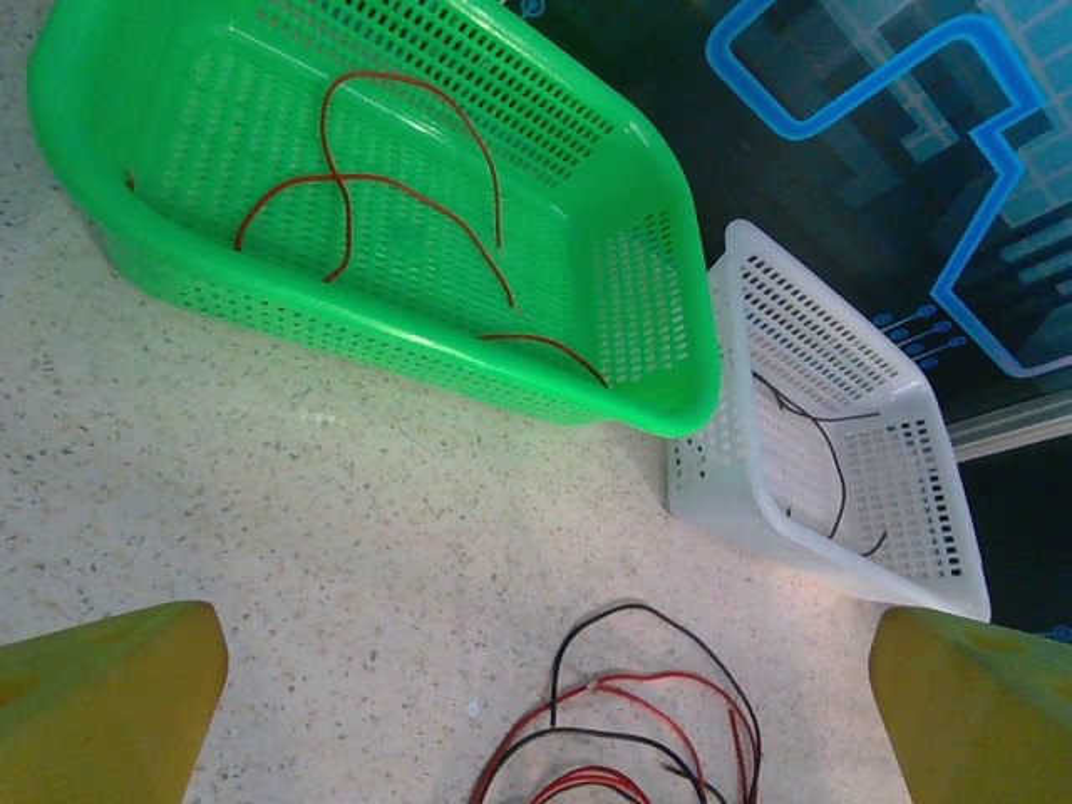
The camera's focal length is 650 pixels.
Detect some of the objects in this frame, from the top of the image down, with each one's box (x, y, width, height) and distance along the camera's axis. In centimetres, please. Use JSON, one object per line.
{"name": "green plastic basket", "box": [28, 0, 691, 437], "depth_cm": 33.8}
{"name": "white plastic basket", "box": [668, 221, 322, 400], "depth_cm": 39.8}
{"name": "red wire", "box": [531, 765, 121, 39], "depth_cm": 36.5}

